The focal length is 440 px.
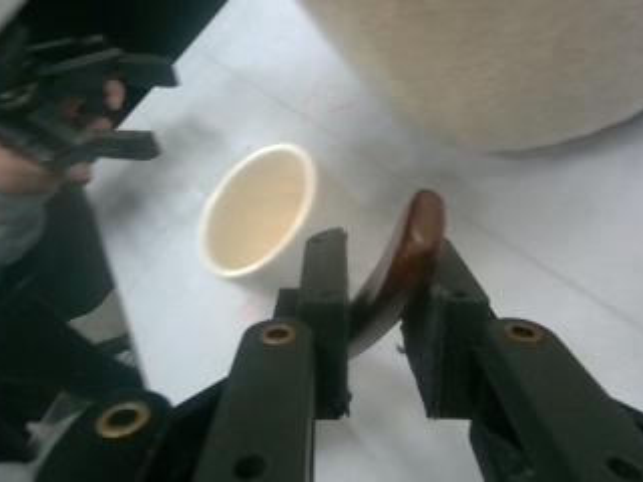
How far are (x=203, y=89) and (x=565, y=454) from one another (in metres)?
0.44

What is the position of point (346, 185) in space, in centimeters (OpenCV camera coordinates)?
(1.5, -3.3, 25.8)

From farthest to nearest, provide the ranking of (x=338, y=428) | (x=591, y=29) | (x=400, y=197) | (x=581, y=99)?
(x=400, y=197) → (x=338, y=428) → (x=581, y=99) → (x=591, y=29)

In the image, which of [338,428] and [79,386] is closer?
[338,428]

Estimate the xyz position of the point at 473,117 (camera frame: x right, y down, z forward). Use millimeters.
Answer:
(58, -47, 164)

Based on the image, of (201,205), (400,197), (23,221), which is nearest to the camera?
(400,197)

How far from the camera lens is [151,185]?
40.4cm

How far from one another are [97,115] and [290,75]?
16.4cm

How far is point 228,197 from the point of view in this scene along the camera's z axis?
0.671ft

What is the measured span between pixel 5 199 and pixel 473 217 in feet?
1.25

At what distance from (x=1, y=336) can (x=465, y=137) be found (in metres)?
0.45

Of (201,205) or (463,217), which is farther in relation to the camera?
(201,205)

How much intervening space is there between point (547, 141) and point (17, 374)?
515mm

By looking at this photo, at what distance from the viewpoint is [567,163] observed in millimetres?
183

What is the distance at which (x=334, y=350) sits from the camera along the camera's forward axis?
0.08m

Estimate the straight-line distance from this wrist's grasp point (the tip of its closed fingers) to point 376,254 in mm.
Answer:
89

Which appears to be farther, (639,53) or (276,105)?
(276,105)

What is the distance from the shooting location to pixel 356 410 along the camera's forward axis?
0.627ft

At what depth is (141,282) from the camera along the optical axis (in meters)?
0.34

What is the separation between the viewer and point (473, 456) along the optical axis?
156 mm

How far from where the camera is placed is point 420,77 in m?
0.15

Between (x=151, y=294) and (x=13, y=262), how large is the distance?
19.2cm

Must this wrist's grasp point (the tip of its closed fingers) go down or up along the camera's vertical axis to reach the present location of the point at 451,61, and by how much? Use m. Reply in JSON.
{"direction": "up", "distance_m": 0.065}

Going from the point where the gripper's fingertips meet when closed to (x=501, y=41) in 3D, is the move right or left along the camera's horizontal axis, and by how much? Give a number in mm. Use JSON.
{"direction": "right", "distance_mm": 41}

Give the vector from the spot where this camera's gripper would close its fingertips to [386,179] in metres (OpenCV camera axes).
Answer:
(0.024, -0.040, 0.129)

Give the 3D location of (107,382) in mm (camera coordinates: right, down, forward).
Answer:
(-252, 167, 520)

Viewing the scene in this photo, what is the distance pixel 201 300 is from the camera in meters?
0.29
